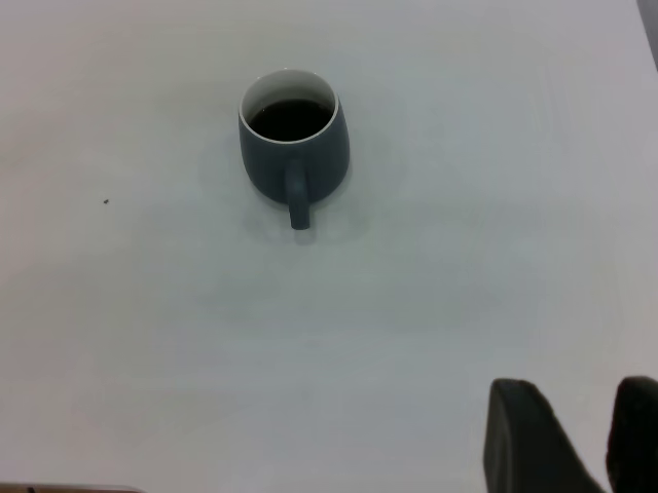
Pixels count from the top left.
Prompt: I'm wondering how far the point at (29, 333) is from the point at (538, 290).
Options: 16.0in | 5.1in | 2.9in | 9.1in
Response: 16.0in

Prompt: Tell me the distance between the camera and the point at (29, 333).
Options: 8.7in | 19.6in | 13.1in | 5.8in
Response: 19.6in

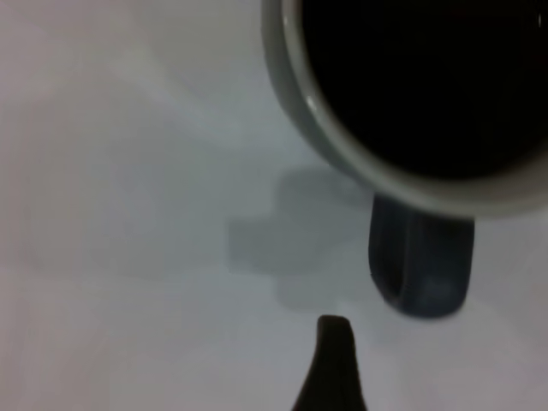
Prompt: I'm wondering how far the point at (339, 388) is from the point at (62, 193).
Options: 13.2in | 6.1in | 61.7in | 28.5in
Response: 6.1in

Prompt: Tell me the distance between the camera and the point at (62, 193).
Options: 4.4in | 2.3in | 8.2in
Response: 8.2in

